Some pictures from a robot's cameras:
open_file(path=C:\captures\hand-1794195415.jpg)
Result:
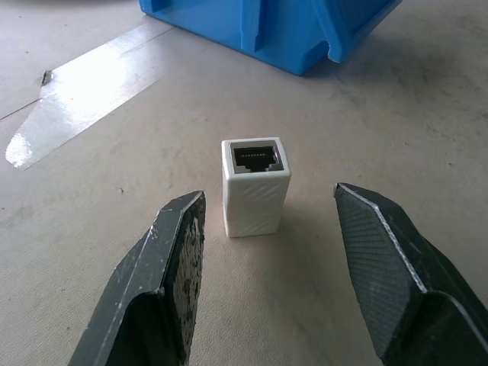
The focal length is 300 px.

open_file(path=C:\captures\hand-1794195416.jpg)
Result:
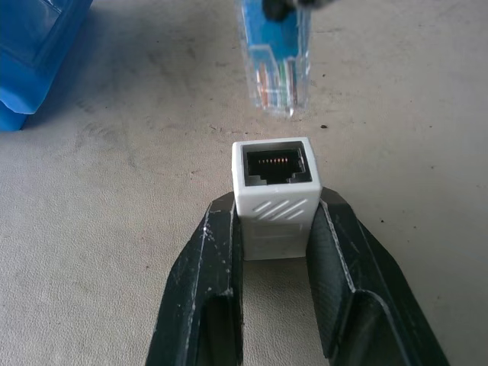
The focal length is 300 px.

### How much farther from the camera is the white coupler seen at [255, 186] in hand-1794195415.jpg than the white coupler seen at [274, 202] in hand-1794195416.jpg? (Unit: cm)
2.5 cm.

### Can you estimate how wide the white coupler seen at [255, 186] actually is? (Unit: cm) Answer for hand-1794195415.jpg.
2.1 cm.

